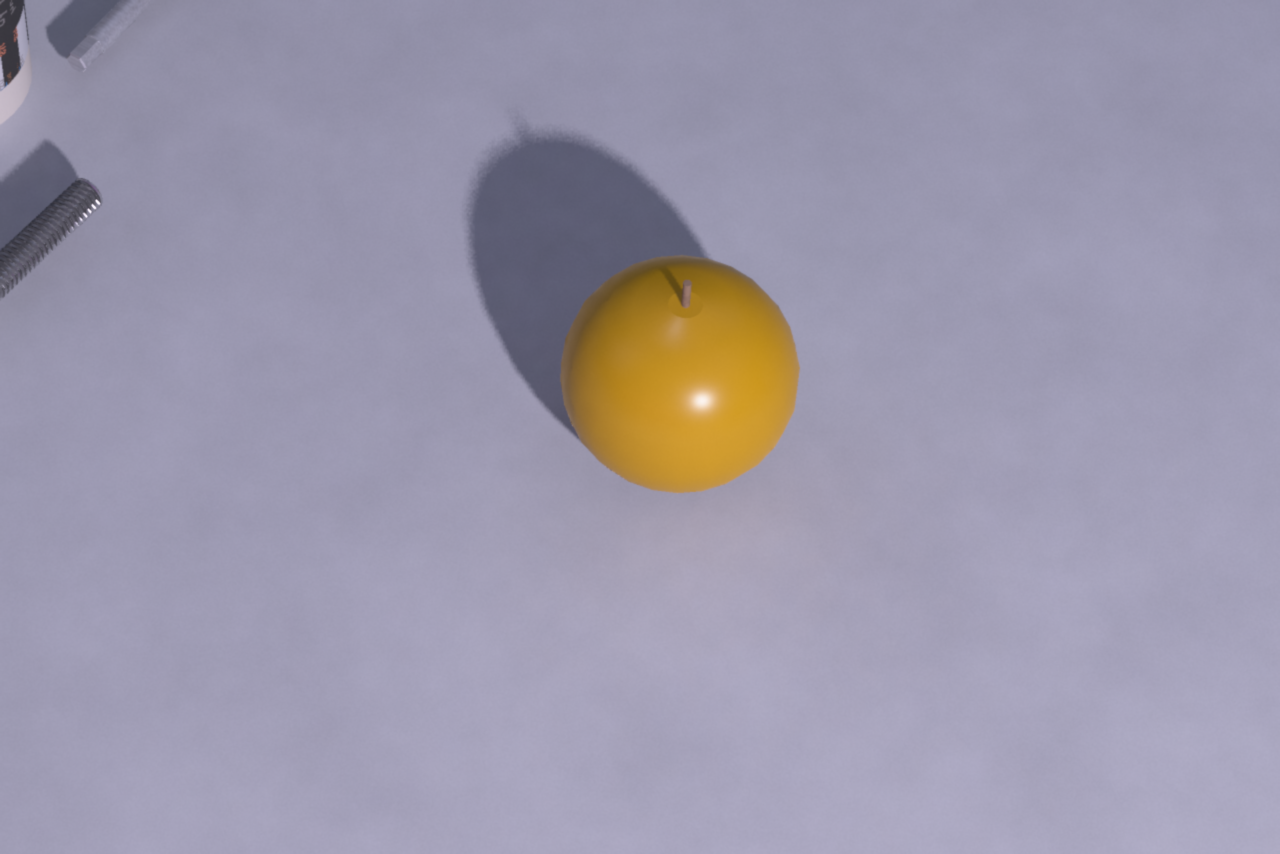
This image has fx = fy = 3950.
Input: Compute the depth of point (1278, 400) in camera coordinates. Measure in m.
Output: 1.26 m
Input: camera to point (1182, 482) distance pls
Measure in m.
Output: 1.24 m
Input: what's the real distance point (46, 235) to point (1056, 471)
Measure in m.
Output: 0.33 m
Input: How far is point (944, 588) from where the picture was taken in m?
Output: 1.21 m
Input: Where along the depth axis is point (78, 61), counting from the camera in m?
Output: 1.31 m
